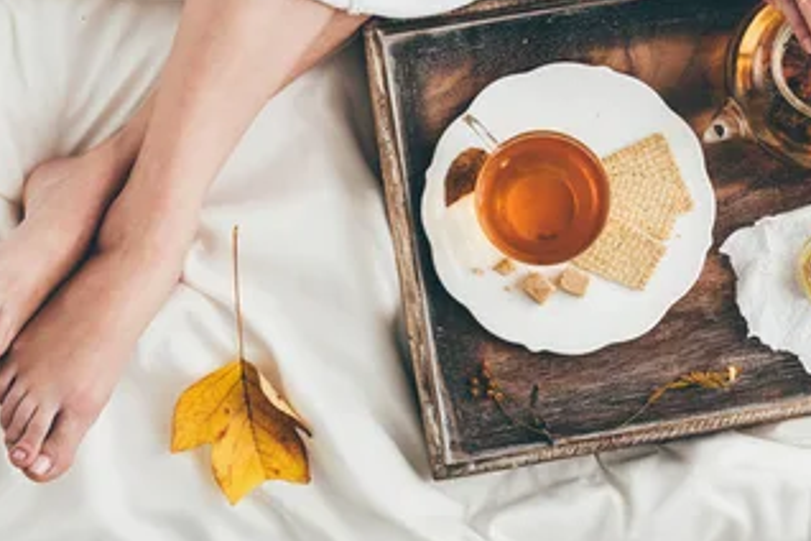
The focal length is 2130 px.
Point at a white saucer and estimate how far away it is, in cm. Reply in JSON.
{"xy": [605, 133], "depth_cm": 129.6}
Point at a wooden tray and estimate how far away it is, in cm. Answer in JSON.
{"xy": [743, 185], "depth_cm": 130.3}
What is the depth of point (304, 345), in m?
1.29
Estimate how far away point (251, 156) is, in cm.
131.9
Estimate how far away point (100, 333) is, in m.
1.26
